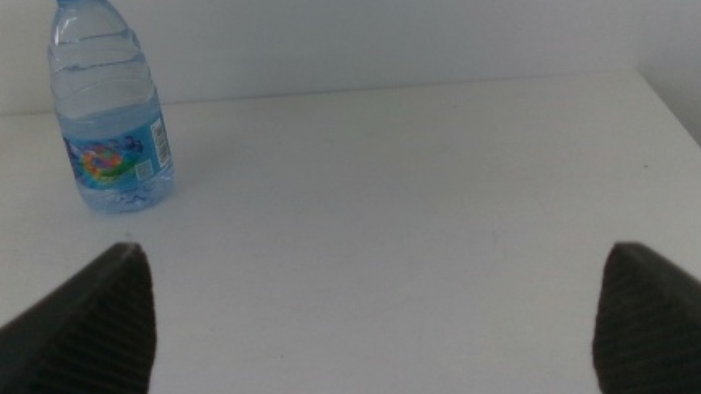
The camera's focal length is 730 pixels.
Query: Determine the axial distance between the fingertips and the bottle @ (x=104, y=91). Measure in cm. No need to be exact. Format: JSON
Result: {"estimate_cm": 35}
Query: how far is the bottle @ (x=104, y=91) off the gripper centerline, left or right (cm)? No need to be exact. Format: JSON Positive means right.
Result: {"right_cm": -16}
